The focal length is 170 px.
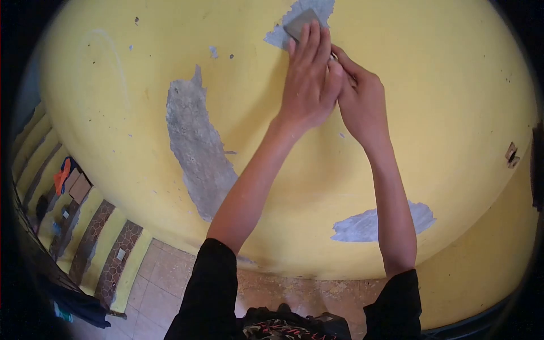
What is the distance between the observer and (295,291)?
1.213 m

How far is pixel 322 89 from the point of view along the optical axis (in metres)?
0.201

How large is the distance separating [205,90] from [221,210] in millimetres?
250

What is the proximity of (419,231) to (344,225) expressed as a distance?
1.466 ft

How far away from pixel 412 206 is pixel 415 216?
99 millimetres

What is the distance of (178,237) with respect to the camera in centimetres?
116.3

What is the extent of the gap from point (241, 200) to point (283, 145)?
0.106m

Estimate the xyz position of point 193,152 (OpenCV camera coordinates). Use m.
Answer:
(-0.247, -0.042, 0.462)

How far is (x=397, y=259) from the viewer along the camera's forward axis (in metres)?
0.215

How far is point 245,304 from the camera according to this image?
44.70 inches

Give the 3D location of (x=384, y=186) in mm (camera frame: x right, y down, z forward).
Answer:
(142, 25, 200)

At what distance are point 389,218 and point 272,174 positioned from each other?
19.3 cm

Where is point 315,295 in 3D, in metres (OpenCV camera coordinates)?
(0.326, 1.133, 1.195)

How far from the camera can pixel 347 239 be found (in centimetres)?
68.8

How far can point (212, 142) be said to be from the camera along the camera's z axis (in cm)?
42.1

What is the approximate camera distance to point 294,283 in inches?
50.23

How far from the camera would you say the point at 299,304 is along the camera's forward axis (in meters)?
1.130
